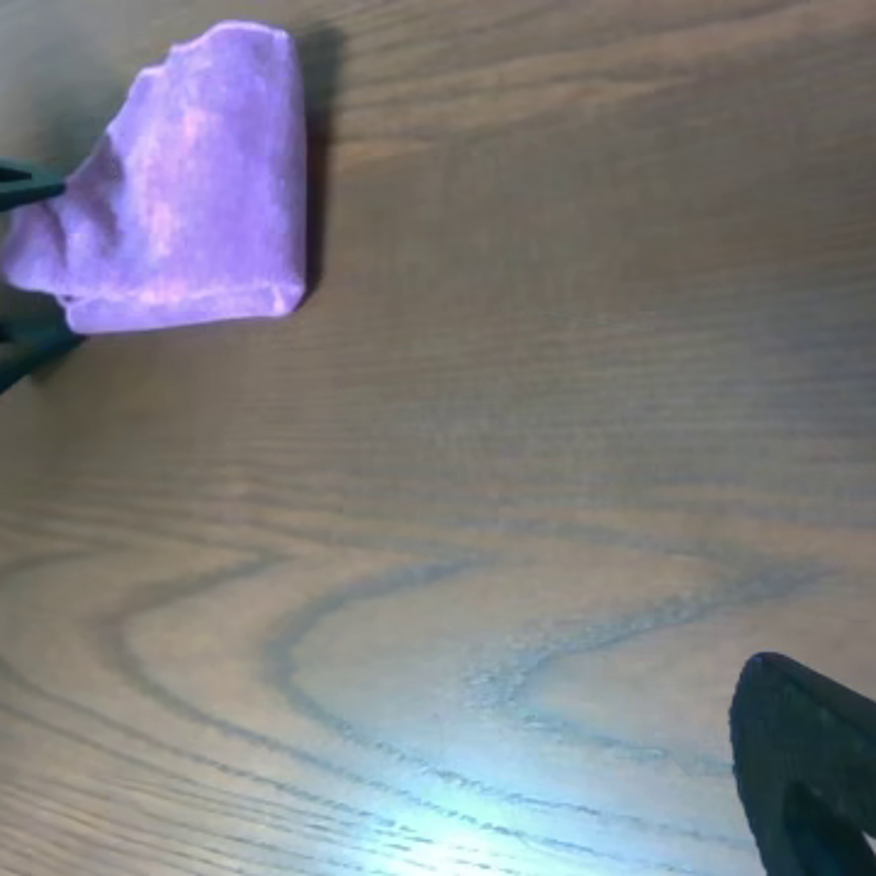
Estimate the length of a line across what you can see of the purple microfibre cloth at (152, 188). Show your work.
True size: about 13.2 cm
Endpoints: (147, 70), (158, 327)
Apparent size = sqrt((158 - 147)^2 + (327 - 70)^2) = 257 px
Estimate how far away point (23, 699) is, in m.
0.391
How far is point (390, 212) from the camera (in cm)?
34.5
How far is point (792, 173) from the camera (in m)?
0.264
